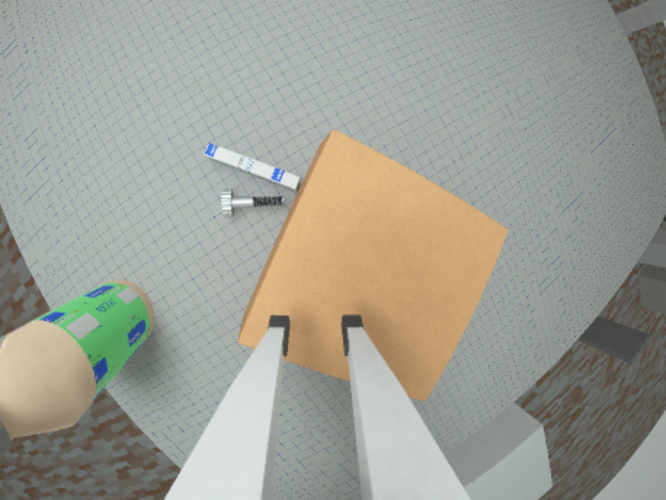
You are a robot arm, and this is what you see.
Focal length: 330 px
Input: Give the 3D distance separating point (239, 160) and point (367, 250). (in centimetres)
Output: About 12.1 centimeters
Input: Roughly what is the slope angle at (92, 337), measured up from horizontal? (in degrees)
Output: About 90°
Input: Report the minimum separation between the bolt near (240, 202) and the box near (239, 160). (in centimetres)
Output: About 0.7 centimeters
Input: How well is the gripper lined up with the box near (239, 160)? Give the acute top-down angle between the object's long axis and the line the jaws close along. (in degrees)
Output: About 22°
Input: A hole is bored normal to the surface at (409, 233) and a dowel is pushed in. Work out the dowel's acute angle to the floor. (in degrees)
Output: About 90°
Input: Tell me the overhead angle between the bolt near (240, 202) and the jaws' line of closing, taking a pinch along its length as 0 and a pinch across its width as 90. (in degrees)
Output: About 2°
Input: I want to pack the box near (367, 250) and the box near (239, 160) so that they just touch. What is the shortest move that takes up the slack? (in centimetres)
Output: About 0.4 centimeters
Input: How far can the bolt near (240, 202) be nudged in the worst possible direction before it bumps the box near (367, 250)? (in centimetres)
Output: About 0.7 centimeters
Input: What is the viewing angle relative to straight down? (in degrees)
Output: About 13°
